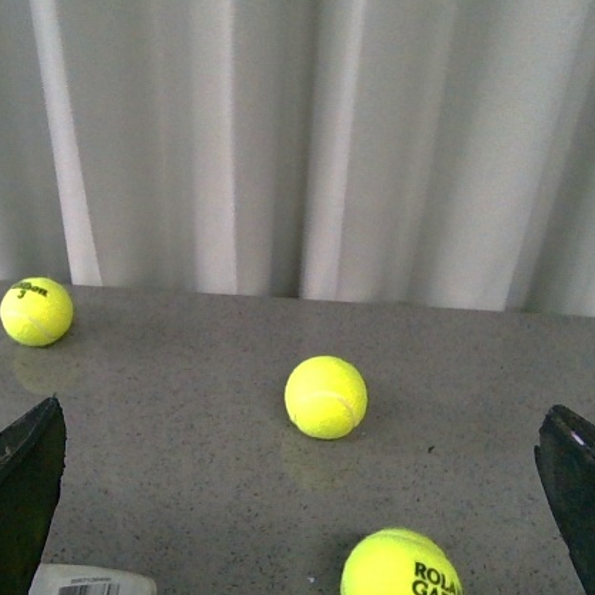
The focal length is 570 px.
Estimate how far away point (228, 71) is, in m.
0.534
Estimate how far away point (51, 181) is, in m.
0.647
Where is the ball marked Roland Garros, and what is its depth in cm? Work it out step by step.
Position in the image: (402, 577)
Edges: (342, 576), (459, 576)
Apparent size = 459 - 342 = 117 px
Real size ~ 6.3 cm
Distance = focal length * real size / apparent size = 570 * 6.3 / 117 = 30.7 cm
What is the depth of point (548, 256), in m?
0.666
